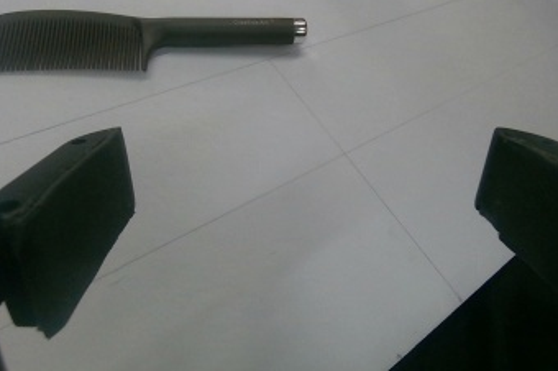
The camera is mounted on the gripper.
If something struck the dark handle on its right as seen in the photo, would the dark handle move toward the middle or the edge of the frame?

the edge

To bring the dark comb toward the dark handle, should the gripper drag it leftward in the image?

no

Turned upside down by a half turn, would the image show the dark comb in its right half?

yes

